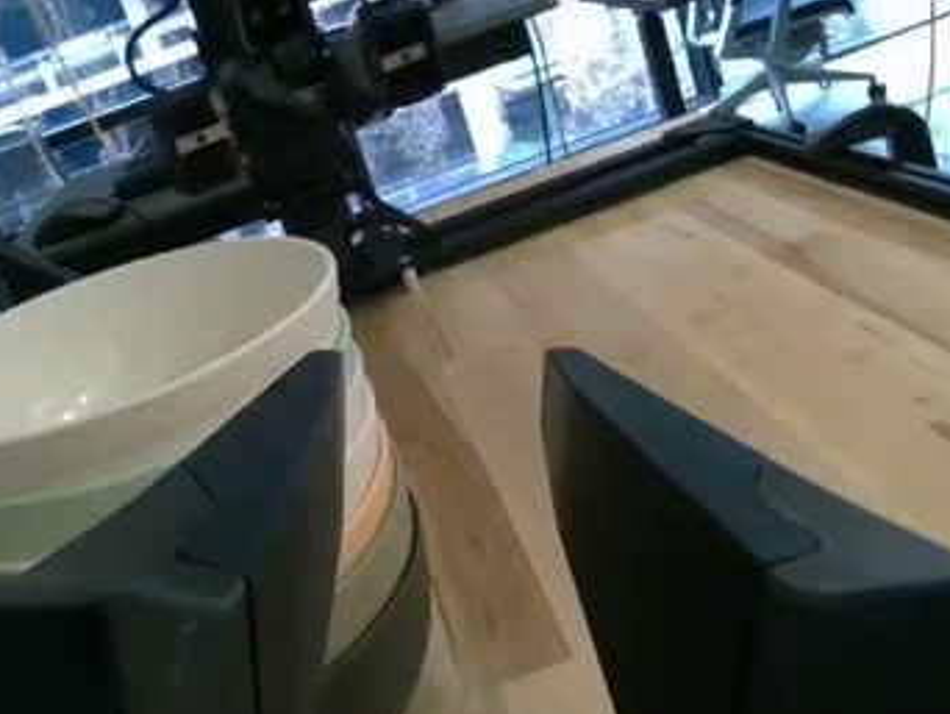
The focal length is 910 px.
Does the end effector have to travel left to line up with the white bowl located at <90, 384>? yes
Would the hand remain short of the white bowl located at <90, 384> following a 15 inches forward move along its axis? no
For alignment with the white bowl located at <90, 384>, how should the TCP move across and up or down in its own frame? left: 4.6 inches and down: 4.7 inches
